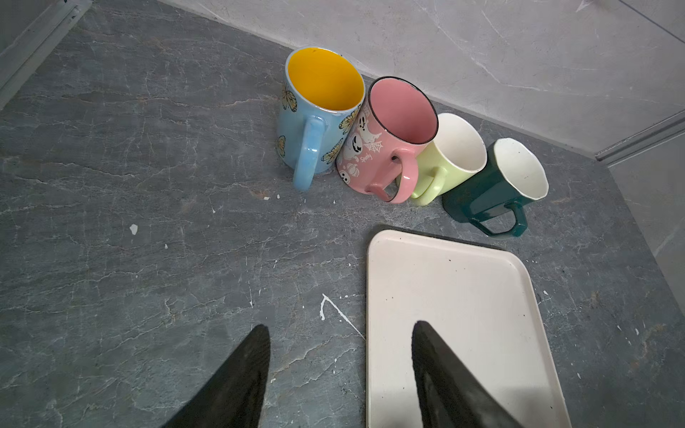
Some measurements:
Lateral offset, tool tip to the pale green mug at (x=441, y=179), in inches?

right by 4.5 in

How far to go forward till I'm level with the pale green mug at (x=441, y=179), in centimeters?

approximately 18.9 cm

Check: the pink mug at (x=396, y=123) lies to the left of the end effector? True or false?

false

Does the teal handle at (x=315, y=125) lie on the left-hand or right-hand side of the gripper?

left

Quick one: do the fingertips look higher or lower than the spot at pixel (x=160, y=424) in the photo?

higher

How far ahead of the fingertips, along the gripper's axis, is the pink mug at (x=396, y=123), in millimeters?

approximately 255 mm

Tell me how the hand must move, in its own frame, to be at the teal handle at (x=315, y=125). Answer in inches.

left by 0.9 in, up by 1.9 in, forward by 6.7 in

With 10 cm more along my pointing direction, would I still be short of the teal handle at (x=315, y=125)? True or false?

true

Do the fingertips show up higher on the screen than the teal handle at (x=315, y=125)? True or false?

false

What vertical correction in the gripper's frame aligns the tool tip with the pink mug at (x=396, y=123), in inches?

up by 1.4 in

